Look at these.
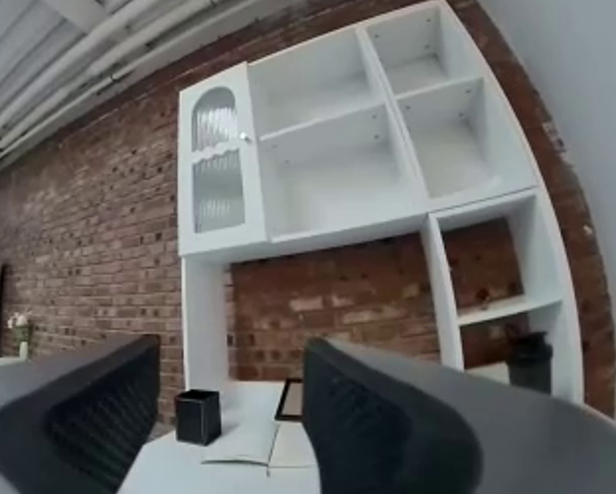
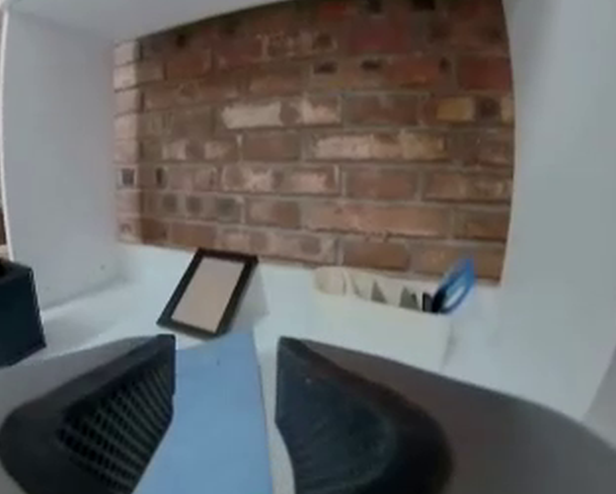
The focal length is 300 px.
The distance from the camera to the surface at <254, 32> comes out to 439mm.
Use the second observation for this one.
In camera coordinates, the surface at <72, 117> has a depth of 375mm.
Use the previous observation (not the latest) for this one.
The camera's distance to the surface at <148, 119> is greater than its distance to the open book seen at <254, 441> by 719mm.
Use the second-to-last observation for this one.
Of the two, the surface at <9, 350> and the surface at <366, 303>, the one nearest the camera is the surface at <366, 303>.
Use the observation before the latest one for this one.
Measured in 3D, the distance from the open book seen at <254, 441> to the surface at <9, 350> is 2167mm.
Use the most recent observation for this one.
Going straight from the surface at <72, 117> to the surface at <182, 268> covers 344mm.
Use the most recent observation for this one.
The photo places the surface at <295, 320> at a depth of 440mm.
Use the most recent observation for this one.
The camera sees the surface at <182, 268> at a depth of 510mm.
